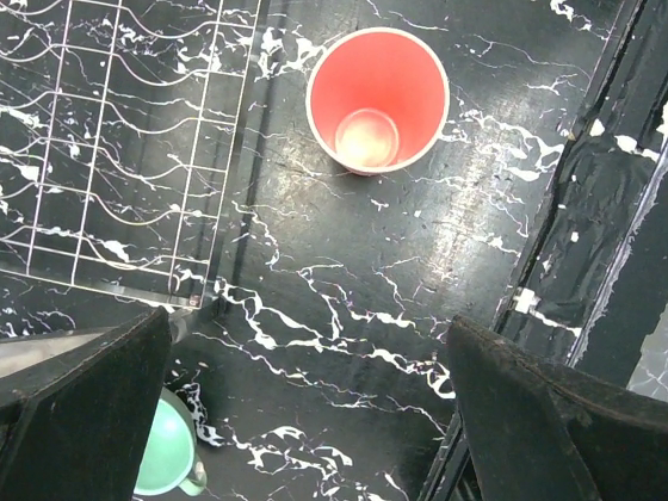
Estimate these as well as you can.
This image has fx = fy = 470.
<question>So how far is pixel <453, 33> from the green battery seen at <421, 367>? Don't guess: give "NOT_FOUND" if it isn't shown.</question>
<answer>NOT_FOUND</answer>
<question>What is the depth value of the teal-green cup? Don't guess: give "NOT_FOUND" if it isn't shown.</question>
<answer>It's roughly 15 inches from the lens.</answer>
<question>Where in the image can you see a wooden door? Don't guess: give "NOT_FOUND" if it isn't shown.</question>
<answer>NOT_FOUND</answer>
<question>Say the depth of the salmon-red cup. Don't guess: give "NOT_FOUND" if it isn't shown.</question>
<answer>It's about 15 inches away.</answer>
<question>Can you see the table?</question>
<answer>yes</answer>
<question>What distance separates pixel <383, 399> from pixel <16, 19>?</question>
<answer>That's roughly 19 inches.</answer>
